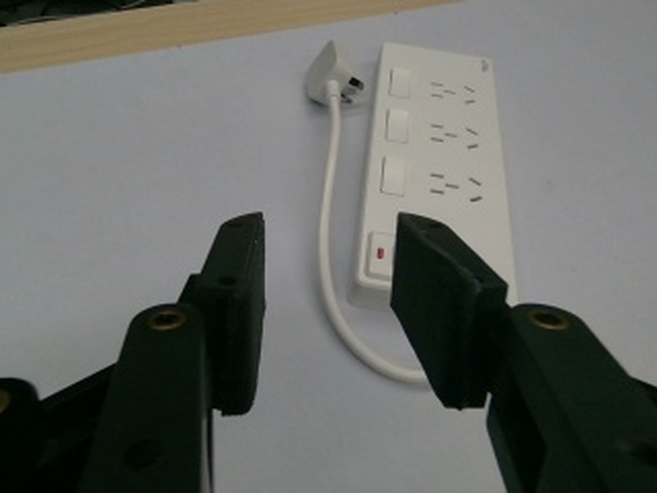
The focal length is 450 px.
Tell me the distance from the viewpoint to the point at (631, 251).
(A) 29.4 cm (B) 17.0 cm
A
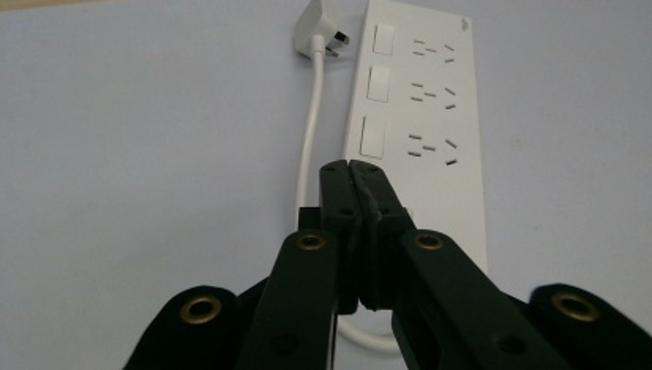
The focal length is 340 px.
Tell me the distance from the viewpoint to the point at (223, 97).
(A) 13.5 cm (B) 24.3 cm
B
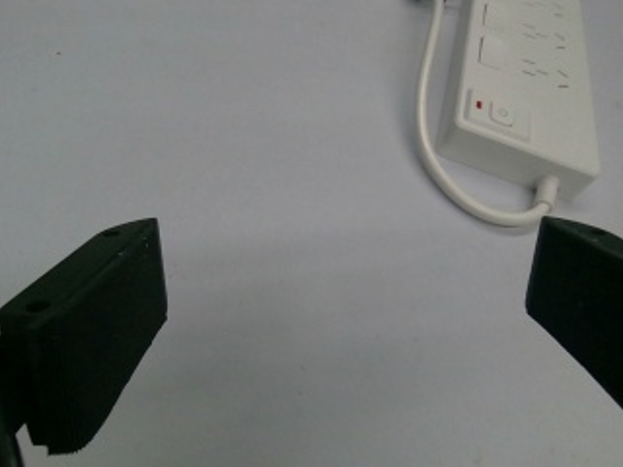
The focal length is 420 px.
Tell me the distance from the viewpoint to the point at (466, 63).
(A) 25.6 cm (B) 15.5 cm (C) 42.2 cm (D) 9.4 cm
A
